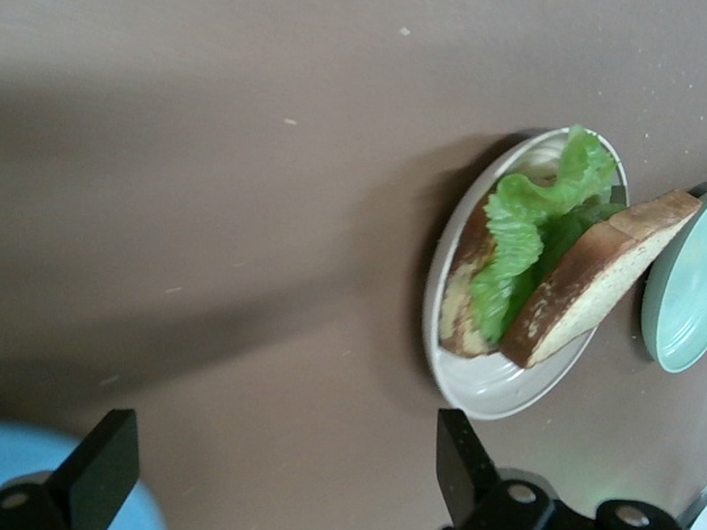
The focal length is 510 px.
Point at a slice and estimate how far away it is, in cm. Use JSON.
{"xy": [609, 258], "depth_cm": 24.9}
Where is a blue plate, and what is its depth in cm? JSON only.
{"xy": [690, 288], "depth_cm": 54.7}
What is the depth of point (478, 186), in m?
0.28
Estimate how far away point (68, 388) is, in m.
0.21
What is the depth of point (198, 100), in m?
0.21
